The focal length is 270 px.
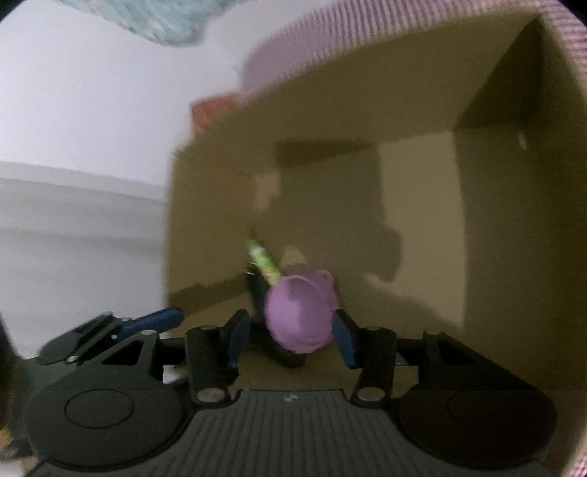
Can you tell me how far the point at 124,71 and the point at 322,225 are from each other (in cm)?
82.5

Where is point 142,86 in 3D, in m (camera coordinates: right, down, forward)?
(-0.460, -0.506, 0.652)

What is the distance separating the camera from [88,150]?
22.19 inches

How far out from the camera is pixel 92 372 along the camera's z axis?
0.053 metres

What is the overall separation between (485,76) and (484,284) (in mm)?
143

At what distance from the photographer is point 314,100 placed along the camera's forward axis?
0.175 m

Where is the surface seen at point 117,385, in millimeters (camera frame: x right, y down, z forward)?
(-42, 34, 51)

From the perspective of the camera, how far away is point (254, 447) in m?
0.040

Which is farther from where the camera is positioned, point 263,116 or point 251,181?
point 251,181

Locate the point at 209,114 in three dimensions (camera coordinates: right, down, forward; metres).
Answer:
(-0.243, -0.402, 0.727)

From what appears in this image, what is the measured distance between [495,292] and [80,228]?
112.8 centimetres

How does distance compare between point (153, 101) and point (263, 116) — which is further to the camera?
point (153, 101)

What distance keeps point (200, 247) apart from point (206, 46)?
37.22 inches

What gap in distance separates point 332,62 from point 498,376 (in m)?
0.167

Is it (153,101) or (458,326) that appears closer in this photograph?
(458,326)

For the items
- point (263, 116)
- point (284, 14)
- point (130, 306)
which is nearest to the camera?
point (263, 116)

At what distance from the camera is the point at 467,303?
0.559ft

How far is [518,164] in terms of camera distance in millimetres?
144

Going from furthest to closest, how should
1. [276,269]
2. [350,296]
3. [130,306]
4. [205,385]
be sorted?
[130,306] → [276,269] → [350,296] → [205,385]

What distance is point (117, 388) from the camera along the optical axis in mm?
50

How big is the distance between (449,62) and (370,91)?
0.198ft

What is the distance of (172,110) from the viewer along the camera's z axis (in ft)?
2.421

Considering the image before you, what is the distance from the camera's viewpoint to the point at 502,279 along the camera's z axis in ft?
0.500
